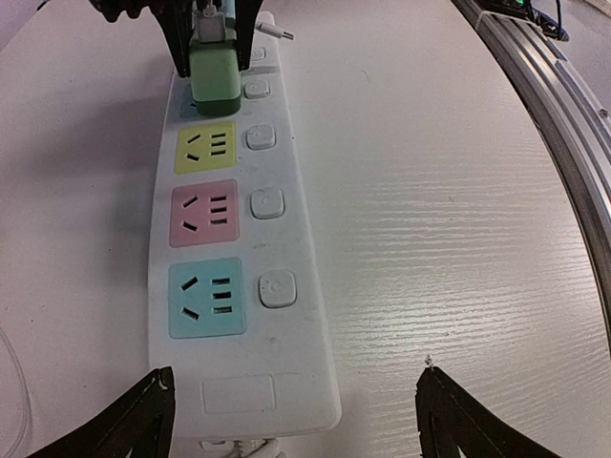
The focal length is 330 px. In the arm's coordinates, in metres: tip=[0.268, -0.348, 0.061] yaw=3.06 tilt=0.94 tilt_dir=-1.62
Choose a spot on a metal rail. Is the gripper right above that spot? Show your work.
Metal rail: at (554, 106)
Spot straight below the gripper: (297, 390)
Gap right in the image ≈ 0.233 m
Gap up in the image ≈ 0.201 m
Image right, in the arm's axes = (cos(yaw), sin(yaw)) = (cos(3.06), sin(3.06)) = (-0.997, 0.082)
Image up, in the arm's axes = (-sin(yaw), cos(yaw)) = (-0.082, -0.997)
Move = gap right * image right + gap up * image up = 0.233 * (-0.997, 0.082) + 0.201 * (-0.082, -0.997) = (-0.249, -0.181) m
Target = tip + move = (0.268, -0.348) + (-0.249, -0.181) = (0.019, -0.529) m
Distance to move = sqrt((-0.249)^2 + (-0.181)^2) = 0.308 m
Lined up (within 0.02 m)? 0.308 >= 0.02, so no
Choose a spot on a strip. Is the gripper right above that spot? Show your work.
Strip: at (287, 354)
Spot straight below the gripper: (297, 390)
Gap right in the image ≈ -0.003 m
Gap up in the image ≈ 0.015 m
Image right, in the arm's axes = (cos(yaw), sin(yaw)) = (cos(3.06), sin(3.06)) = (-0.997, 0.082)
Image up, in the arm's axes = (-sin(yaw), cos(yaw)) = (-0.082, -0.997)
Move = gap right * image right + gap up * image up = -0.003 * (-0.997, 0.082) + 0.015 * (-0.082, -0.997) = (0.002, -0.015) m
Target = tip + move = (0.268, -0.348) + (0.002, -0.015) = (0.270, -0.363) m
Distance to move = sqrt(0.002^2 + (-0.015)^2) = 0.015 m
Lined up (within 0.02 m)? 0.015 < 0.02, so yes
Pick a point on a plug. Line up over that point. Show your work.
Plug: at (215, 77)
Spot straight below the gripper: (297, 390)
Gap right in the image ≈ -0.042 m
Gap up in the image ≈ 0.142 m
Image right, in the arm's axes = (cos(yaw), sin(yaw)) = (cos(3.06), sin(3.06)) = (-0.997, 0.082)
Image up, in the arm's axes = (-sin(yaw), cos(yaw)) = (-0.082, -0.997)
Move = gap right * image right + gap up * image up = -0.042 * (-0.997, 0.082) + 0.142 * (-0.082, -0.997) = (0.030, -0.145) m
Target = tip + move = (0.268, -0.348) + (0.030, -0.145) = (0.298, -0.493) m
Distance to move = sqrt(0.030^2 + (-0.145)^2) = 0.148 m
Lined up before the move (within 0.02 m)? 0.148 >= 0.02, so no
